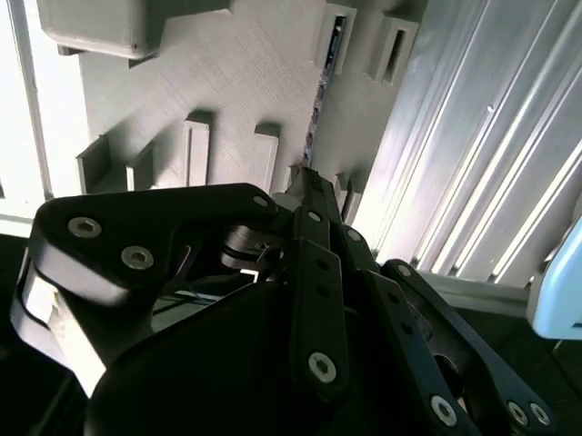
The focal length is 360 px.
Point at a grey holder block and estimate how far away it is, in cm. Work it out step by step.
Position in the image: (396, 35)
Opposite edges: (383, 81), (401, 19)
Size in the image = sqrt((401 - 383)^2 + (81 - 19)^2) = 65 px
Real size ≈ 3.5 cm
Depth = focal length * real size / size in the image = 360 * 3.5 / 65 = 19.4 cm
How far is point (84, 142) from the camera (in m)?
0.267
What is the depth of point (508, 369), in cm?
9.4
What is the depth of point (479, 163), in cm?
27.3
